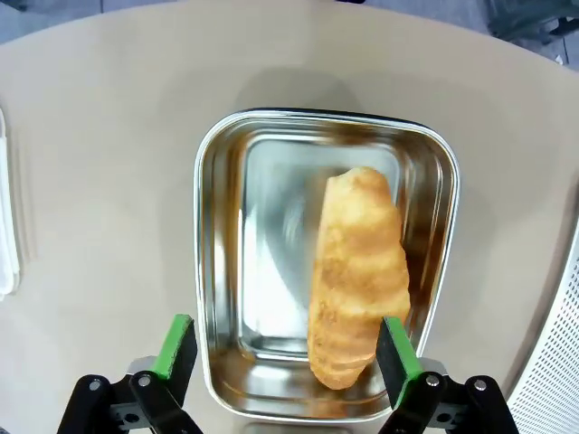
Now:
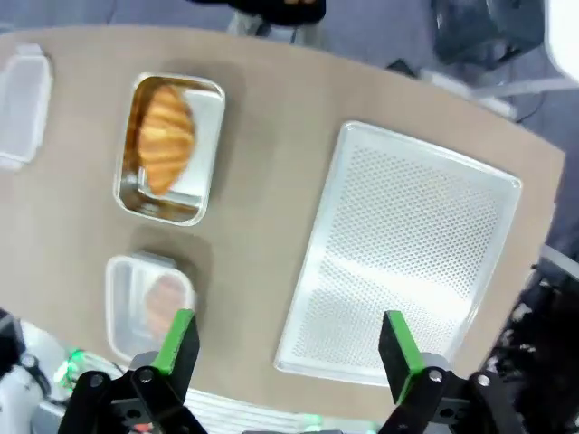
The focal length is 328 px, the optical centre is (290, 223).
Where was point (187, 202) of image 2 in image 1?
hidden
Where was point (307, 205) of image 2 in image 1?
[528, 314]
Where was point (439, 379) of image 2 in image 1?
on the gripper
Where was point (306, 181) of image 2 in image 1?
[533, 280]
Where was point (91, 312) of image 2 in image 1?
out of view
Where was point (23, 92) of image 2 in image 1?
out of view
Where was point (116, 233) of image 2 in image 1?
[204, 402]
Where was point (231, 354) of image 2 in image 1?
out of view
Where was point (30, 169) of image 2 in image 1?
[21, 304]
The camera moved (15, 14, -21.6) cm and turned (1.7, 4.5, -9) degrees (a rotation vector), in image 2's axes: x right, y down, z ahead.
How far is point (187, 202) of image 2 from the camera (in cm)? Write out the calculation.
Match in image 1: hidden, so can't triangulate
Depth ≈ 45.0 cm
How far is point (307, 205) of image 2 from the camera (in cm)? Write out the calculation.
Match in image 1: (528, 314)
Lens distortion: too large to triangulate
Depth ≈ 45.1 cm
